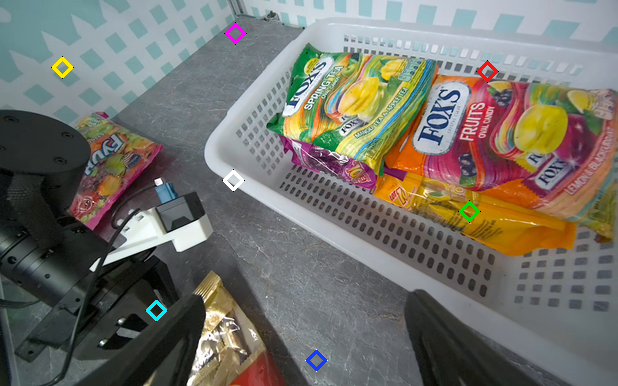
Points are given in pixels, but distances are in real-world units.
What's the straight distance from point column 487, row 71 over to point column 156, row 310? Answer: Somewhere around 41.4 cm.
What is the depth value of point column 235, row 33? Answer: It's 58.6 cm away.
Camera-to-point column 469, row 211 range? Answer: I'd say 20.3 cm.
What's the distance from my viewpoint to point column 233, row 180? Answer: About 20.7 cm from the camera.
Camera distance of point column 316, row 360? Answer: 21.3 cm, roughly.
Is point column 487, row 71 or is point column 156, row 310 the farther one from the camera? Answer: Point column 487, row 71 lies farther out.
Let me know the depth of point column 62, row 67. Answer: Roughly 45.1 cm from the viewpoint.
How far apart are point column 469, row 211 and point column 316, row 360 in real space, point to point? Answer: Close to 19.9 cm.
